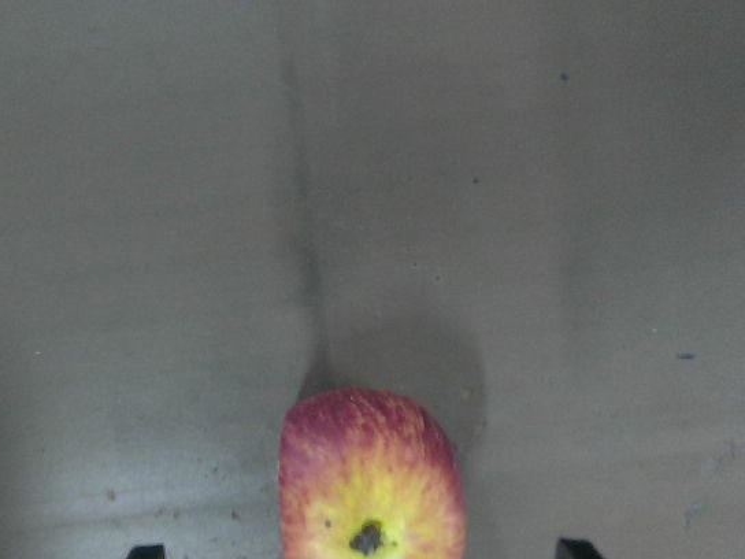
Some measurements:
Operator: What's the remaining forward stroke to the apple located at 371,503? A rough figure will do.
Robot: 2 centimetres
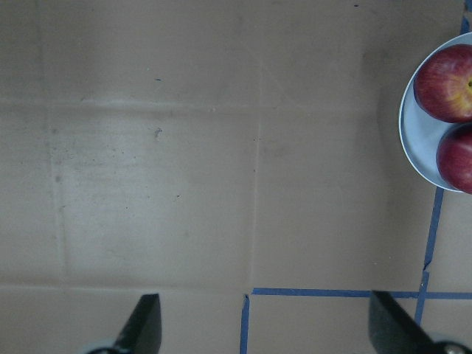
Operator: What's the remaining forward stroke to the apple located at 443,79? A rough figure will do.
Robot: 19 centimetres
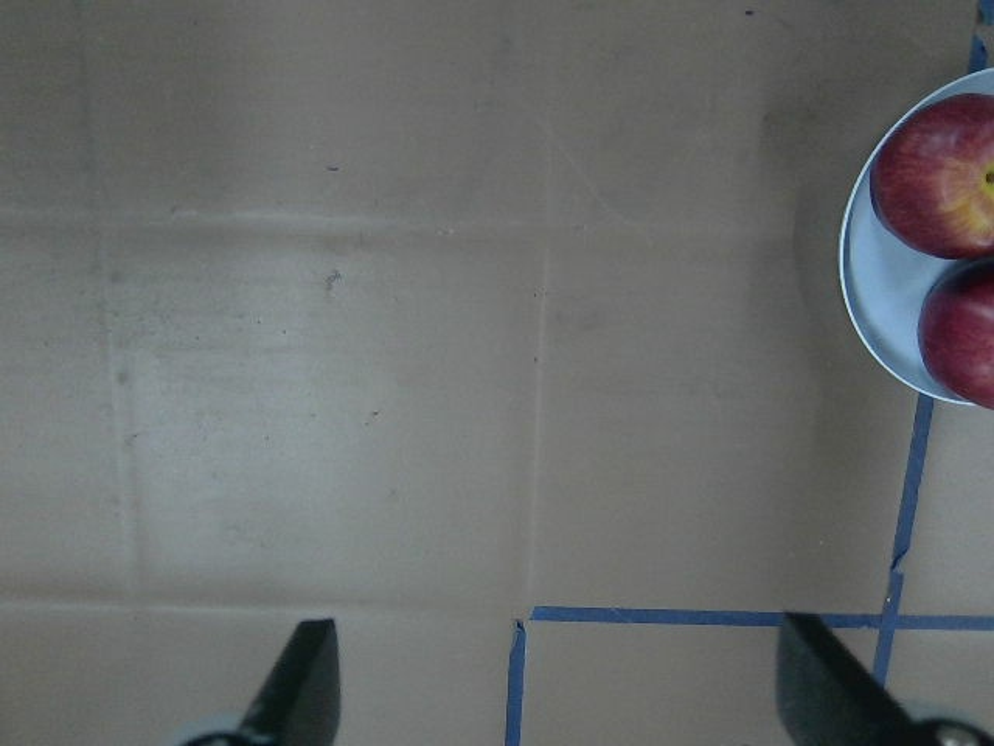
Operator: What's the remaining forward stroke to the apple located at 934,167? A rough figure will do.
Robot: 19 centimetres
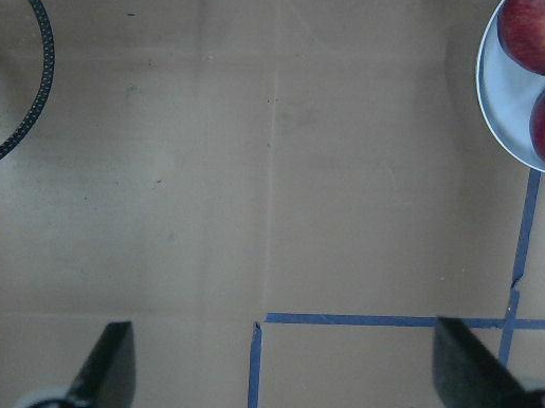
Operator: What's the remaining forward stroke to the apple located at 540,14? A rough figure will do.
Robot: 19 centimetres
